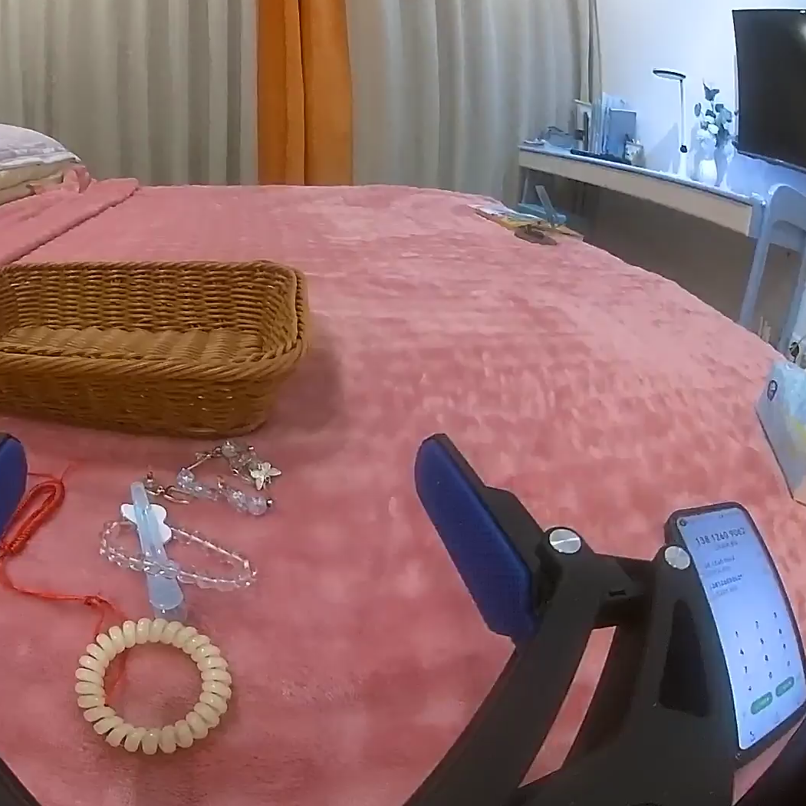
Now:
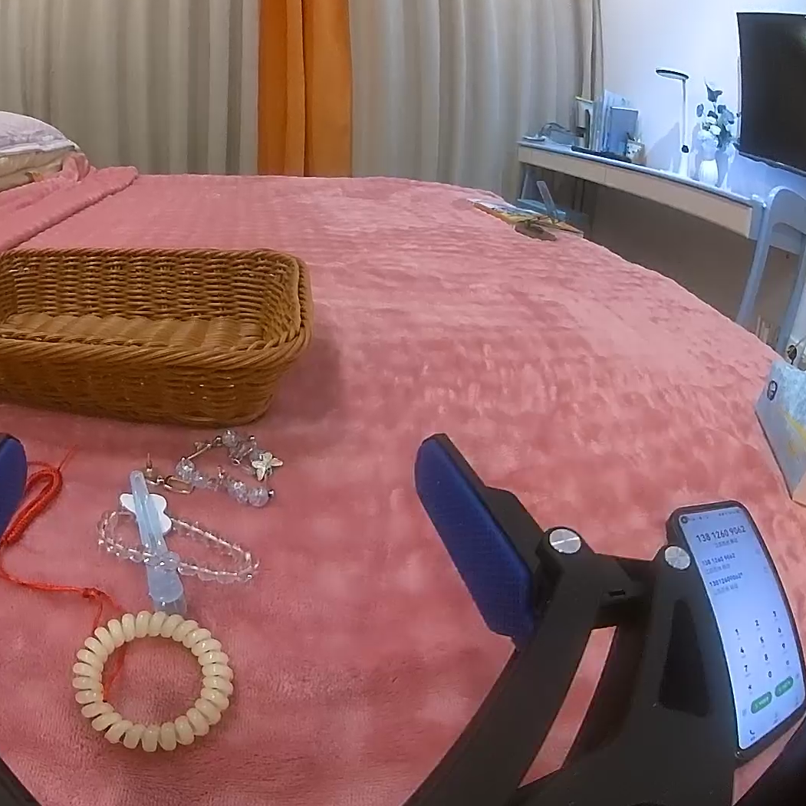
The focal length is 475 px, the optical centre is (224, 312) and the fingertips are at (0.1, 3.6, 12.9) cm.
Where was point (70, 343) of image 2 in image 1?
[72, 356]
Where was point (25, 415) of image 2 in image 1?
[29, 428]
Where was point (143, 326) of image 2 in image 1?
[143, 338]
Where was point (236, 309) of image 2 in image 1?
[236, 320]
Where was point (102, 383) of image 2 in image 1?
[103, 395]
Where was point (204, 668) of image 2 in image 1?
[203, 673]
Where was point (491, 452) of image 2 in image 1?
[490, 459]
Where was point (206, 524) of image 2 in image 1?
[206, 533]
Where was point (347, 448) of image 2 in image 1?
[347, 457]
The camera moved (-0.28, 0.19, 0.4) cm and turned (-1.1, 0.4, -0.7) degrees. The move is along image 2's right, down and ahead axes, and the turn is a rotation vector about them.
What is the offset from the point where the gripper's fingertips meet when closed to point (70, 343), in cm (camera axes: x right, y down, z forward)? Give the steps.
Same point in image 1: (72, 356)
Lens distortion: small
Corrected for the turn = (72, 356) rotated by (1.1, -0.4, 0.7) degrees = (68, 345)
Parallax in x = 68 − 70 = -2 px, too small to triangulate
Depth ≈ 24.2 cm
Right of the camera ≈ -8.2 cm
Down from the camera ≈ 1.6 cm
From the fingertips = (right, down, depth) − fingertips = (-8.2, 1.6, 24.2) − (0.1, 3.6, 12.9) = (-8.3, -2.0, 11.3) cm
Is that point where the fingertips would close? no
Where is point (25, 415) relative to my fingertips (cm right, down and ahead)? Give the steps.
Same point in image 1: (29, 428)
Lens distortion: too large to triangulate
Depth ≈ 27.6 cm
Right of the camera ≈ -12.6 cm
Down from the camera ≈ 6.5 cm
From the fingertips = (right, down, depth) − fingertips = (-12.6, 6.5, 27.6) − (0.1, 3.6, 12.9) = (-12.7, 2.9, 14.7) cm
Is that point where the fingertips would close? no
